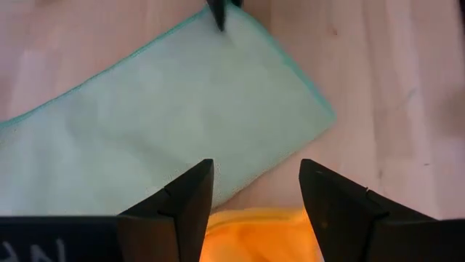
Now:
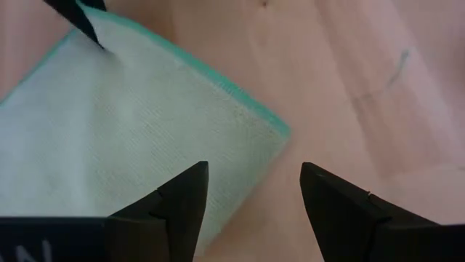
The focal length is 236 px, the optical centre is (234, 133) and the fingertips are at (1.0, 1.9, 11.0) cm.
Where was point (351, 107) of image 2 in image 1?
[371, 114]
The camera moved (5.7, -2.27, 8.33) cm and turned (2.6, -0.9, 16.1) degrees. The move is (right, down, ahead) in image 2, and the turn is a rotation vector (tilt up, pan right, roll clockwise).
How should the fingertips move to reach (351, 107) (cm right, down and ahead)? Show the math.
Match in image 1: (371, 114)
Lens distortion: small, but the shift is too small to rely on once the turn is undone
Depth ≈ 13.9 cm
Right of the camera = (x - centre x) · depth / focal length = (351 - 234) · 13.9 / 236 = 6.9 cm
Down from the camera = (y - centre y) · depth / focal length = (107 - 133) · 13.9 / 236 = -1.5 cm
Offset = (right, down, depth) - fingertips = (6.9, -1.5, 13.9) - (1.0, 1.9, 11.0) = (5.9, -3.4, 2.9) cm
Between the fingers? no
